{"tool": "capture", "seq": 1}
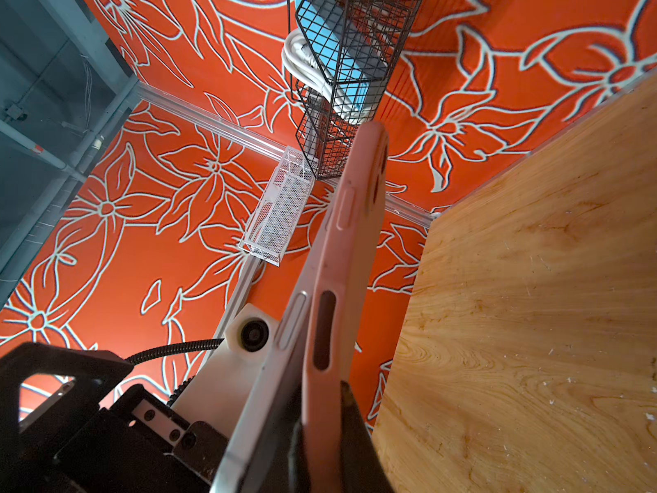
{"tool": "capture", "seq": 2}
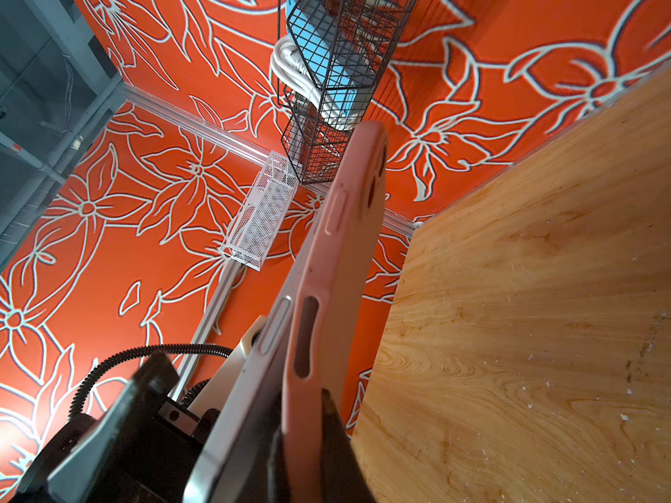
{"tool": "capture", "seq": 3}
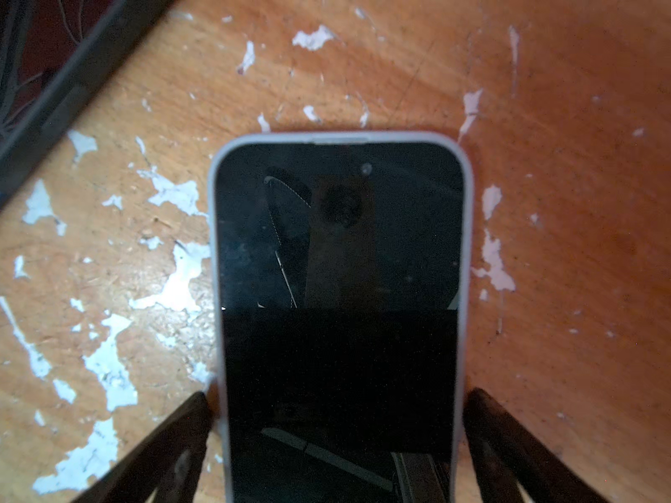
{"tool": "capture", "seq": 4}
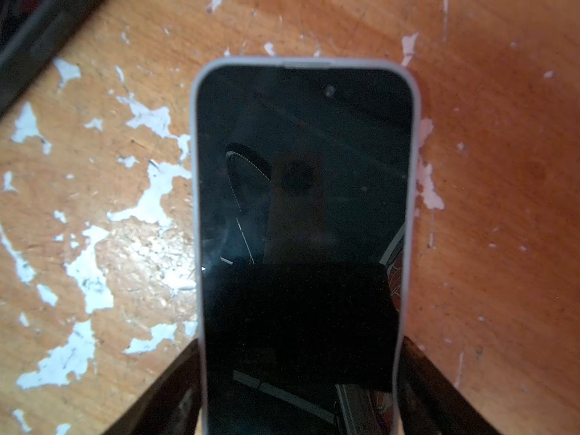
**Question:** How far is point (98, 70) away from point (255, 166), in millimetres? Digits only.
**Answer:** 64

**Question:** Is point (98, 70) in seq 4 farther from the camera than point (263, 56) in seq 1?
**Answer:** nope

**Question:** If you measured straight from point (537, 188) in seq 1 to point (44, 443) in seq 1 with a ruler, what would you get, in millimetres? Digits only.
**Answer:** 558

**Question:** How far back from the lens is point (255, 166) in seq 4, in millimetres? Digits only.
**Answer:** 87

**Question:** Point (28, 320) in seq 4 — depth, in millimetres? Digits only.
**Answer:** 102

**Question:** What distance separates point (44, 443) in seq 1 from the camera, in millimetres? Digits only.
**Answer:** 134

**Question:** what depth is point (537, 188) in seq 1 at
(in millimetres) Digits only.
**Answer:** 416

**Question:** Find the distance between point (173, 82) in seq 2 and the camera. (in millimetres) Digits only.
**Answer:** 674

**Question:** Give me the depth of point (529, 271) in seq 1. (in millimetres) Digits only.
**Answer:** 371

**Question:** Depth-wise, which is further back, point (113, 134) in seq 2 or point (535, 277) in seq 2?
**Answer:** point (113, 134) in seq 2

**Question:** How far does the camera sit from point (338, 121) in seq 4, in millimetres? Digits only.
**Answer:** 84

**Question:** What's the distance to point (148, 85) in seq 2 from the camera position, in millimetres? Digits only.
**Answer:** 723

